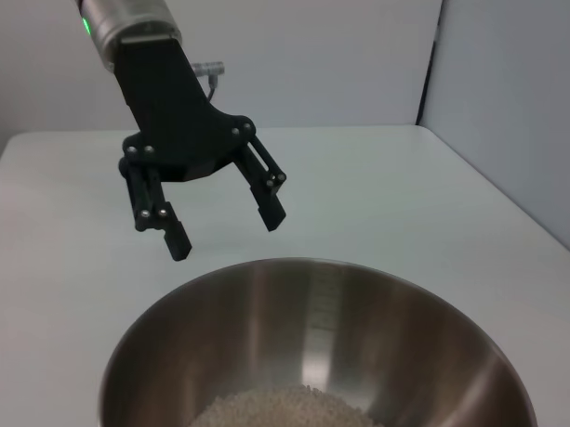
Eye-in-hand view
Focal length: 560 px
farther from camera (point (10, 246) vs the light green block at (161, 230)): Light green block not found.
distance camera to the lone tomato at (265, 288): Not in frame.
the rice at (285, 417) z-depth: 361 millimeters.
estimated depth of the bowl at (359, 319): 387 millimeters.
